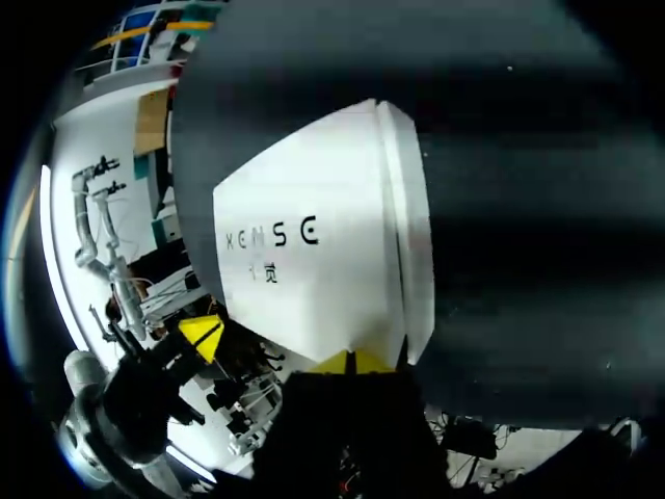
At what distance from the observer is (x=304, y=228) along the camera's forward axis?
0.390 feet

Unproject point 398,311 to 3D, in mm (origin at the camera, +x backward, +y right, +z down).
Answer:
(-104, 25, 22)

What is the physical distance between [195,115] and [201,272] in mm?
404

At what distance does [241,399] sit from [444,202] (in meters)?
3.653

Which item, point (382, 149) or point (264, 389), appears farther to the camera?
point (264, 389)

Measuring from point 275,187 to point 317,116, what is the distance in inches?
2.80

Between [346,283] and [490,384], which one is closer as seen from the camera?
[346,283]

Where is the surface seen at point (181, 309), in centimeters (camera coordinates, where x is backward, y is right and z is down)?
(-149.8, -147.7, 38.5)

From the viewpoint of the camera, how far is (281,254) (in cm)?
13.8

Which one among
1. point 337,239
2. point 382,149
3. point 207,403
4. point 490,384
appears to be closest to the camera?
point 382,149

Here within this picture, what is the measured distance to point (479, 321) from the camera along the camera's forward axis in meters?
0.125

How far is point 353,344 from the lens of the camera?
0.116m

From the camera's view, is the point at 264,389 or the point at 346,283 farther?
the point at 264,389

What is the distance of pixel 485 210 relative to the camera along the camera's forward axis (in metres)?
0.101

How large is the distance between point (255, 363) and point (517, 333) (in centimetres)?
255.8

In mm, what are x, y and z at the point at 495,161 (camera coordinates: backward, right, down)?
(-87, 80, -56)

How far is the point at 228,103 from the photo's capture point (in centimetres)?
20.0

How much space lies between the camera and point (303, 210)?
0.117 m

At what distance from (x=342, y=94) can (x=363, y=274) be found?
0.424ft

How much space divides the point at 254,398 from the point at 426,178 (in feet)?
12.399

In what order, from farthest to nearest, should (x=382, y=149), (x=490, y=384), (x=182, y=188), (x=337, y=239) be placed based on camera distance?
1. (x=182, y=188)
2. (x=490, y=384)
3. (x=337, y=239)
4. (x=382, y=149)

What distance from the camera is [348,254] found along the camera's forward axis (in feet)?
0.347

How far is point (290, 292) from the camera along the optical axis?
141 mm
